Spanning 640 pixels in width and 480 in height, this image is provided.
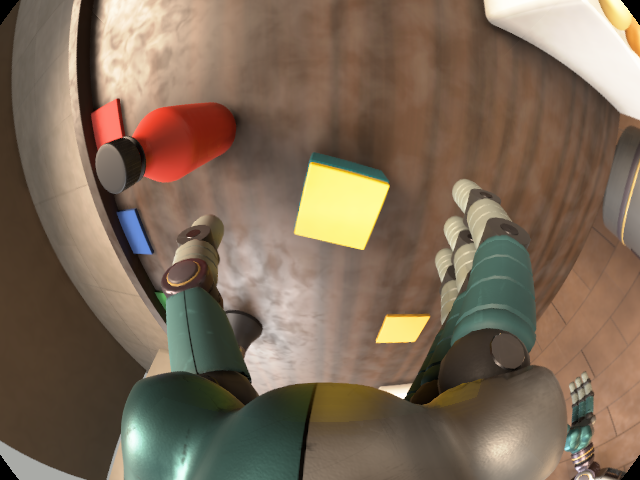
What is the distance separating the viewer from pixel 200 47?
0.586 feet

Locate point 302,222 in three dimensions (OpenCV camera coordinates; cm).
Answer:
(-1.9, -1.9, 24.6)

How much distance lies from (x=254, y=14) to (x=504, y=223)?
300 millimetres

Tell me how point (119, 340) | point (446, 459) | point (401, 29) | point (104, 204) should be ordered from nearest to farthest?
point (446, 459) < point (401, 29) < point (104, 204) < point (119, 340)

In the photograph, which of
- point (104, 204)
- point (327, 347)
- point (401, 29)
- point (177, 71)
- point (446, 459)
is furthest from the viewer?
point (327, 347)

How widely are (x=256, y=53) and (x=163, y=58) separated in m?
0.130

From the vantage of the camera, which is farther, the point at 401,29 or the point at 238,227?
the point at 238,227

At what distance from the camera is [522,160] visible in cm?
22.8

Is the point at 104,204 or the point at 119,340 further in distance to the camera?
the point at 119,340

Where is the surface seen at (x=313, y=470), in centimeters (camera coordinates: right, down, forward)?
(-0.1, 3.3, 2.1)

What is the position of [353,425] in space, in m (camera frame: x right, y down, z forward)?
(0.005, 0.030, 0.029)

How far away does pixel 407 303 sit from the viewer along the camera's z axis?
15.04 inches

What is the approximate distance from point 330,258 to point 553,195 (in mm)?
406

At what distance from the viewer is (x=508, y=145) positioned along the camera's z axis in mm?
221

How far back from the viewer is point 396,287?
0.361 m

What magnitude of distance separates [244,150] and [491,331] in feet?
0.916

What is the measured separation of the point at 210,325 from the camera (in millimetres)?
97

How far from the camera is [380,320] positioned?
16.11 inches

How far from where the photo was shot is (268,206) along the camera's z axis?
0.959ft

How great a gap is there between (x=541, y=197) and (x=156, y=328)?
310.4cm

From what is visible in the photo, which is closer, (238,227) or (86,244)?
(238,227)

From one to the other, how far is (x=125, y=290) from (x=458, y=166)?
2.729 m

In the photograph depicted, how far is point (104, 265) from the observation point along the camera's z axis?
1600mm
